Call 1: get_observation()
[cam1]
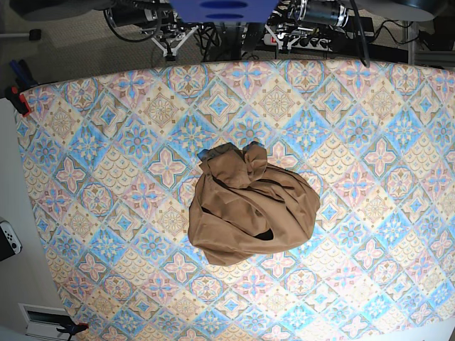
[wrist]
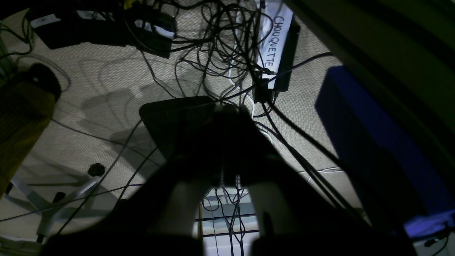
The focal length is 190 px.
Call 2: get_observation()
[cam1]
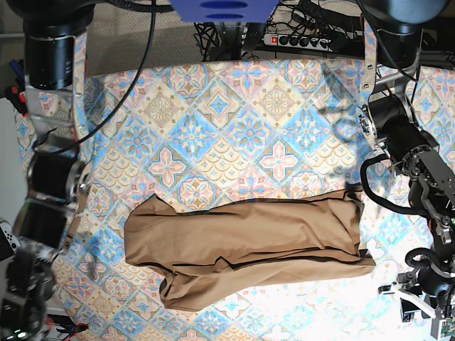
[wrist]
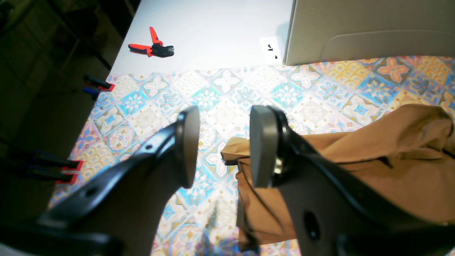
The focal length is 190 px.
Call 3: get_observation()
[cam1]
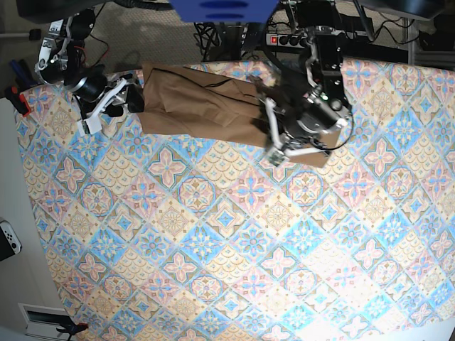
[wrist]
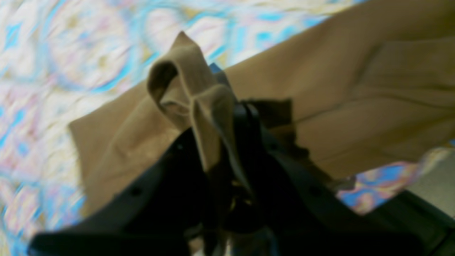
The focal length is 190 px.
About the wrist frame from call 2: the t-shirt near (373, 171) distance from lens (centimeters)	43
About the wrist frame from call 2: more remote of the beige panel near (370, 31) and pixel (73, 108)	pixel (73, 108)
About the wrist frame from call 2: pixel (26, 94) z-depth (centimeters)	173
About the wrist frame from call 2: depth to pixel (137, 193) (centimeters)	7
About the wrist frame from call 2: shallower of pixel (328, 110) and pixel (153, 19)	pixel (328, 110)
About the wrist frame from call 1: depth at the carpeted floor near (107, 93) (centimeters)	49
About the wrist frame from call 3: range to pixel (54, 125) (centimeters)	19
